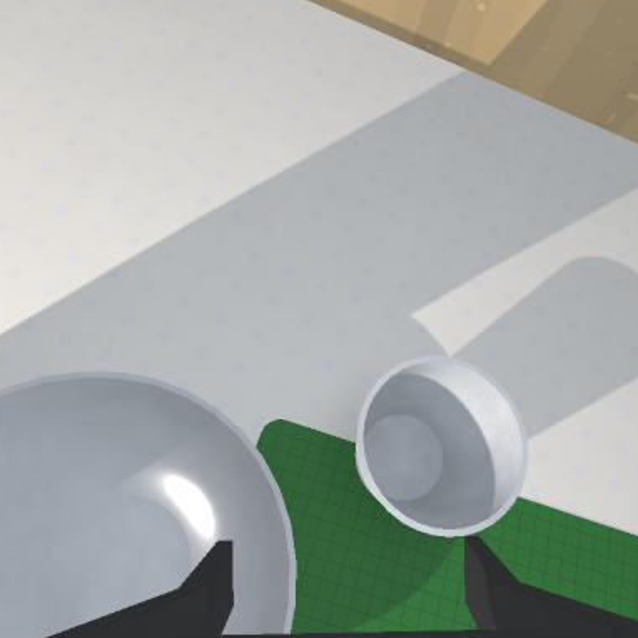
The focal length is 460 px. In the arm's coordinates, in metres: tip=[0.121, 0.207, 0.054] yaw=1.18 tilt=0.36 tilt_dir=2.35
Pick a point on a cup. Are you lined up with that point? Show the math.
Cup: pixel (441, 446)
Where the gripper would land: (311, 535)
Error right in the image ≈ 0.083 m
Error up in the image ≈ 0.051 m
Image right, in the arm's axes = (cos(yaw), sin(yaw)) = (cos(1.18), sin(1.18)) = (0.381, 0.925)
Image up, in the arm's axes = (-sin(yaw), cos(yaw)) = (-0.925, 0.381)
Move = error right × image right + error up × image up = 0.083 × (0.381, 0.925) + 0.051 × (-0.925, 0.381) = (-0.016, 0.096) m
New position = tip + move = (0.121, 0.207) + (-0.016, 0.096) = (0.105, 0.303) m
Length of the move = √((-0.016)² + 0.096²) = 0.097 m
Lined up (within 0.02 m)? 0.097 ≥ 0.02, so no
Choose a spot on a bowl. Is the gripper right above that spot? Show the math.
Bowl: pixel (59, 533)
Where the gripper would land: (311, 535)
Error right in the image ≈ -0.136 m
Error up in the image ≈ 0.005 m
Image right, in the arm's axes = (cos(yaw), sin(yaw)) = (cos(1.18), sin(1.18)) = (0.381, 0.925)
Image up, in the arm's axes = (-sin(yaw), cos(yaw)) = (-0.925, 0.381)
Move = error right × image right + error up × image up = -0.136 × (0.381, 0.925) + 0.005 × (-0.925, 0.381) = (-0.056, -0.124) m
New position = tip + move = (0.121, 0.207) + (-0.056, -0.124) = (0.065, 0.083) m
Length of the move = √((-0.056)² + (-0.124)²) = 0.136 m
Lined up (within 0.02 m)? 0.136 ≥ 0.02, so no
